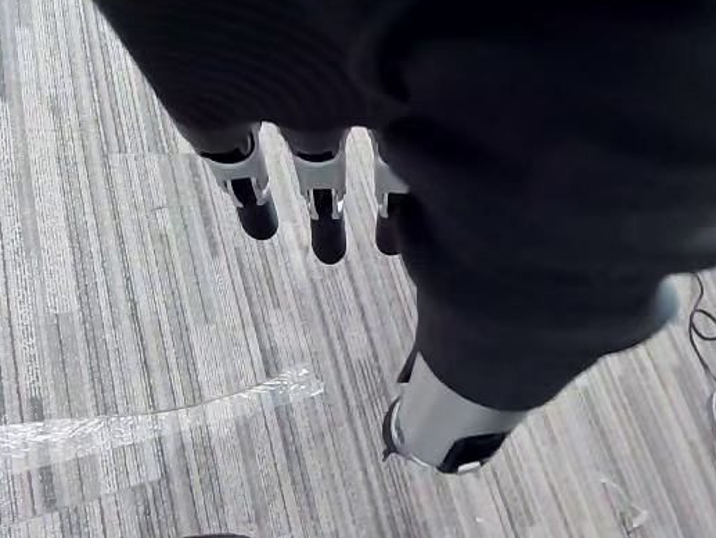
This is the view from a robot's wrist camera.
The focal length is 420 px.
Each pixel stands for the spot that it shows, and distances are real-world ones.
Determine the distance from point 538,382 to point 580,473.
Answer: ~83.2 centimeters.
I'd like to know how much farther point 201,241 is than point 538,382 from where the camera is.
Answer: ~58.3 centimeters.
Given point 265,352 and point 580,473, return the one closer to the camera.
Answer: Point 265,352.
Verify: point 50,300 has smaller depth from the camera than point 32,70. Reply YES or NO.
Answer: YES.
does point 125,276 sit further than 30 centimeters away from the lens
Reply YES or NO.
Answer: YES.
